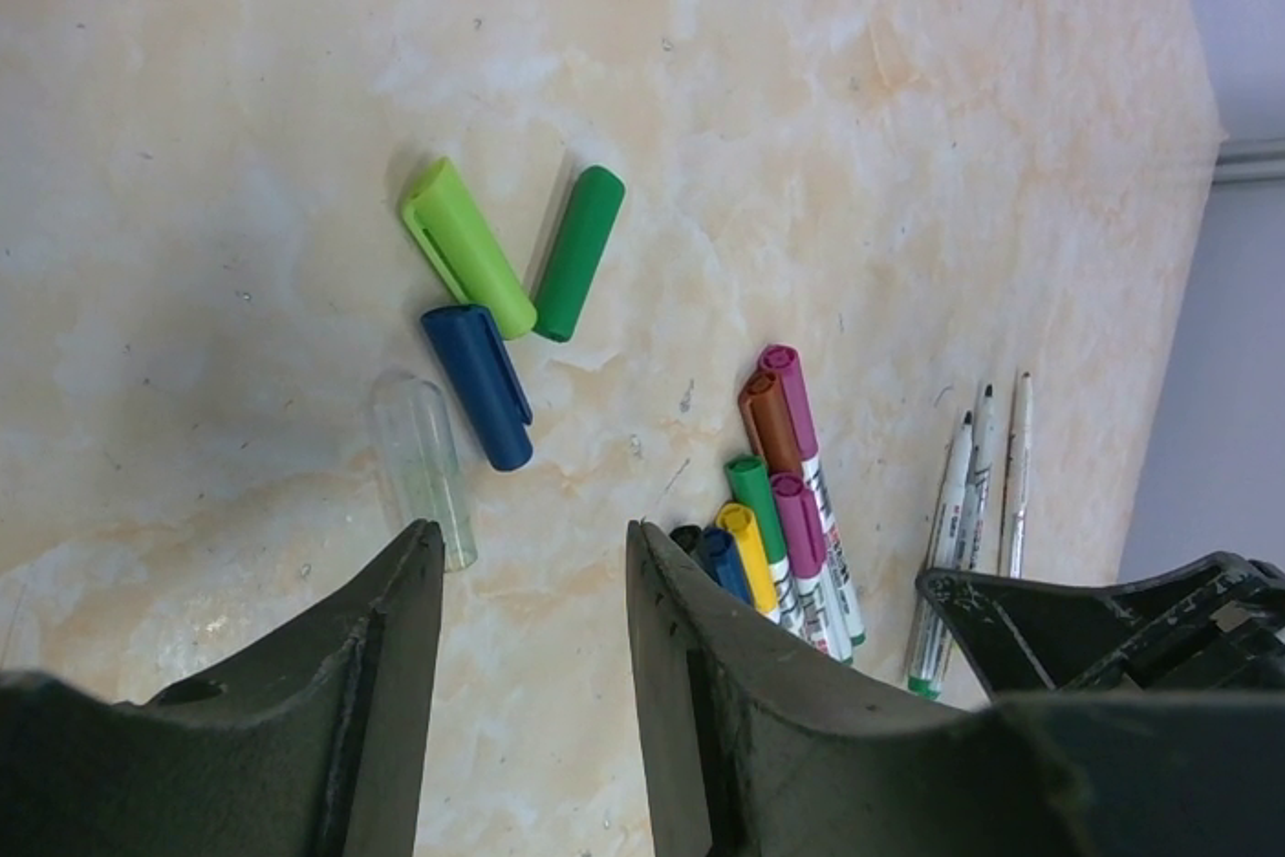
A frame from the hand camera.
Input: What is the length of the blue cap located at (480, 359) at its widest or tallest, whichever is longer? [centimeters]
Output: 4 centimeters.
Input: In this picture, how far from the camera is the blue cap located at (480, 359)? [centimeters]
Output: 17 centimeters.
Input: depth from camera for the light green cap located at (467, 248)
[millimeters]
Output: 167 millimeters.
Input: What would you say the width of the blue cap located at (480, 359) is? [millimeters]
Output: 14 millimeters.
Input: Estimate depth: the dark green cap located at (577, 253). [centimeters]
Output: 19 centimeters.
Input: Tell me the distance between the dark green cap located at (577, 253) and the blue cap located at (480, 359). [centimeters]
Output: 4 centimeters.
